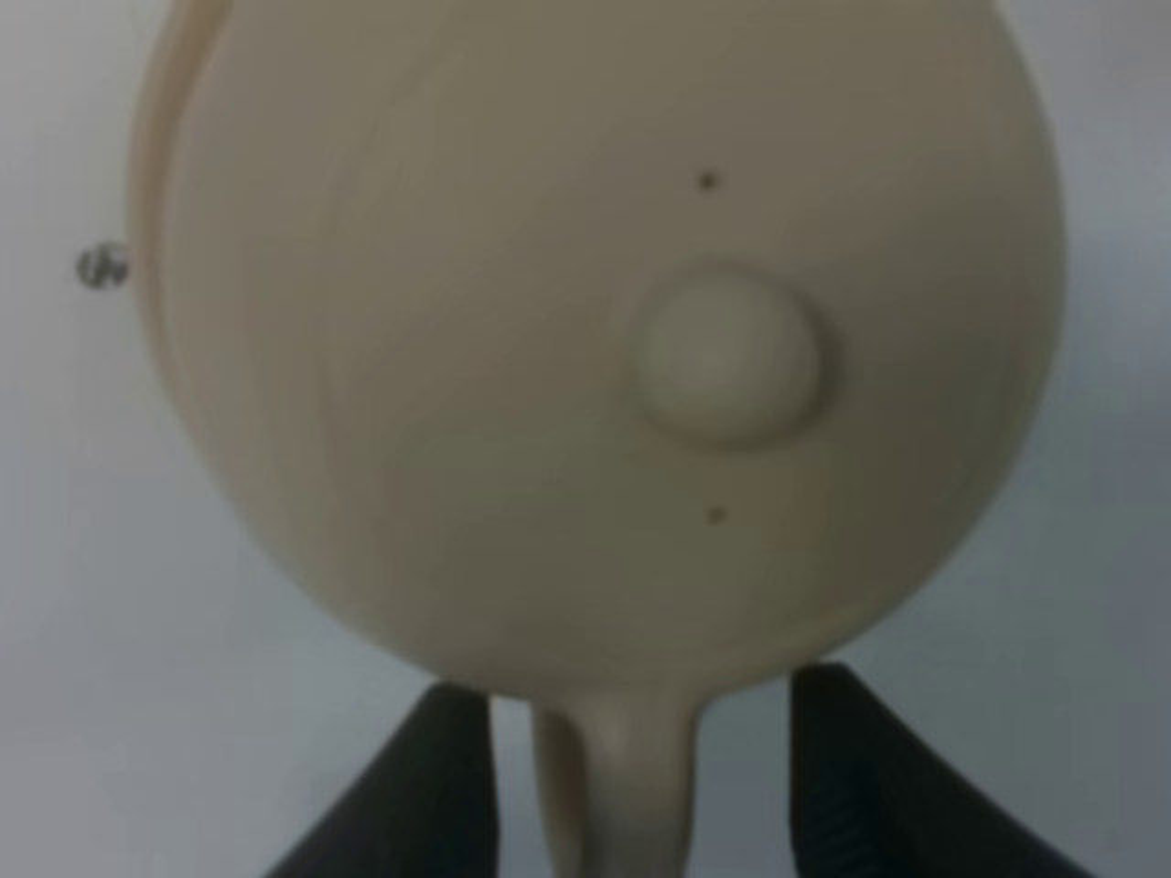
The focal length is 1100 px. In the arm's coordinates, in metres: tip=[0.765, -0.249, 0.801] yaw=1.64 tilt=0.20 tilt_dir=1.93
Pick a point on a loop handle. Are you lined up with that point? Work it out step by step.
Loop handle: at (613, 785)
Spot straight below the gripper: (624, 728)
Gap right in the picture ~ -0.005 m
Gap up in the picture ~ 0.008 m (measured in the arm's xy plane; from this camera angle, the point appears below the landing spot)
Picture right, in the arm's axes = (cos(yaw), sin(yaw)) = (cos(1.64), sin(1.64)) = (-0.069, 0.998)
Picture up, in the arm's axes = (-sin(yaw), cos(yaw)) = (-0.998, -0.069)
Move = gap right * picture right + gap up * picture up = -0.005 * (-0.069, 0.998) + 0.008 * (-0.998, -0.069) = (-0.008, -0.006) m
New position = tip + move = (0.765, -0.249) + (-0.008, -0.006) = (0.757, -0.255) m
Length of the move = sqrt((-0.008)**2 + (-0.006)**2) = 0.010 m
Lined up (within 0.02 m)? 0.010 < 0.02, so yes
